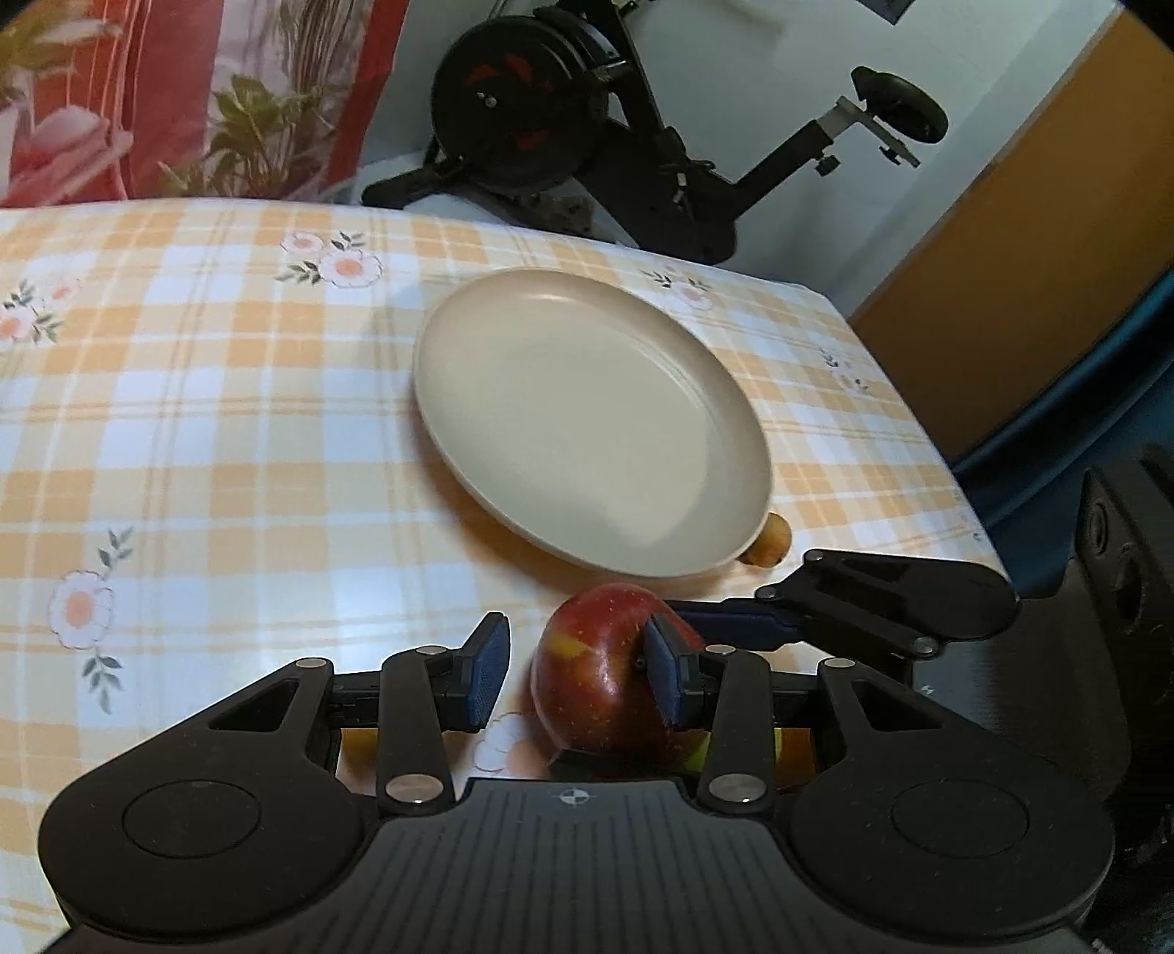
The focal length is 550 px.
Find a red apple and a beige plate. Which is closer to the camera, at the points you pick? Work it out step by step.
Red apple: at (588, 684), depth ≈ 14.3 cm
Beige plate: at (569, 402), depth ≈ 28.4 cm
Comparison: 14.3 < 28.4
Closer to the camera: red apple
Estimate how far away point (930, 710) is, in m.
0.07
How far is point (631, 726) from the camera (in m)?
0.14
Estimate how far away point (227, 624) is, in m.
0.16
